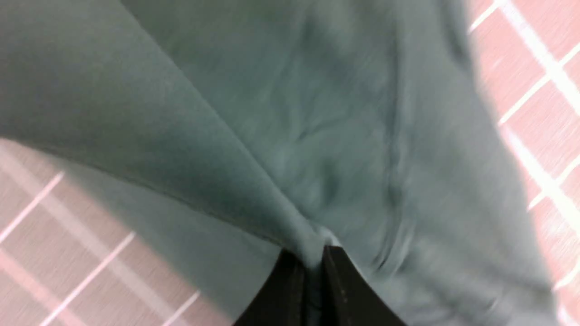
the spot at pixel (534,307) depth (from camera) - 20.1 cm.
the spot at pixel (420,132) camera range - 18.2 cm.
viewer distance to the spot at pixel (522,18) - 20.4 cm.
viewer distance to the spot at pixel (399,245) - 18.3 cm.
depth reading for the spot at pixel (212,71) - 17.9 cm.
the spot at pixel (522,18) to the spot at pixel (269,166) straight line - 14.6 cm.
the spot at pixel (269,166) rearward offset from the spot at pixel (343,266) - 7.9 cm.
